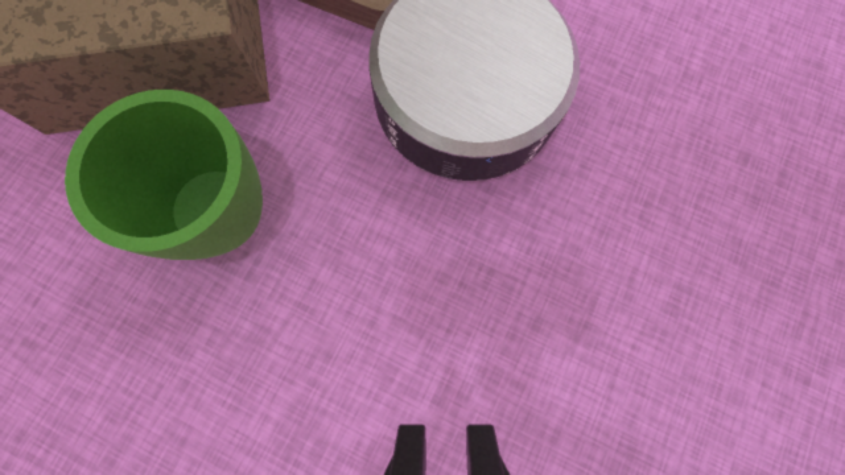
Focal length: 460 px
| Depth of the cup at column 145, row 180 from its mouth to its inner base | 1.8 inches |
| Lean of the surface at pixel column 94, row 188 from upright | 2° |
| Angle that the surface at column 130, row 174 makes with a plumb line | 8° |
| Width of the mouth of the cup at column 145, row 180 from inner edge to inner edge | 1.9 inches |
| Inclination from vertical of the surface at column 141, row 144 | 6° |
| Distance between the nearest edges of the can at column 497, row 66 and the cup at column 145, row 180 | 2.1 inches |
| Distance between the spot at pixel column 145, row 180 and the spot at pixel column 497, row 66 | 5.7 inches |
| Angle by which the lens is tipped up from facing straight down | 13° |
